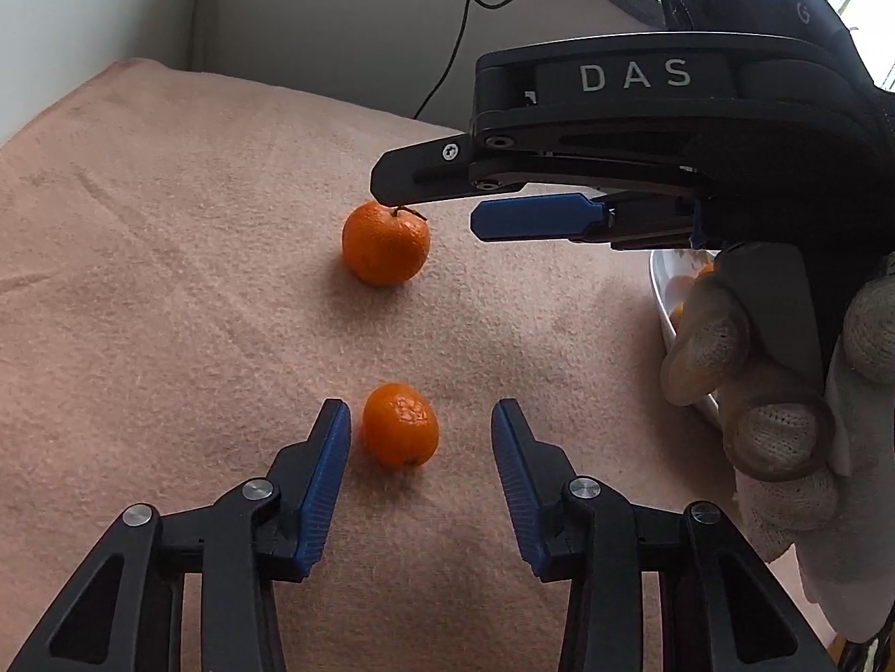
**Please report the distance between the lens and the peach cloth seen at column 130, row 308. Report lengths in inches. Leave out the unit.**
4.9

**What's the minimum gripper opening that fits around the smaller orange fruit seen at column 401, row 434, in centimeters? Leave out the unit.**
2.3

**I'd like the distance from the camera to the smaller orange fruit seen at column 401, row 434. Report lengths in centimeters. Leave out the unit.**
12.0

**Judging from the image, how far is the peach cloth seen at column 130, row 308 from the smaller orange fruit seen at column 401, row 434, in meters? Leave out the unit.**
0.107

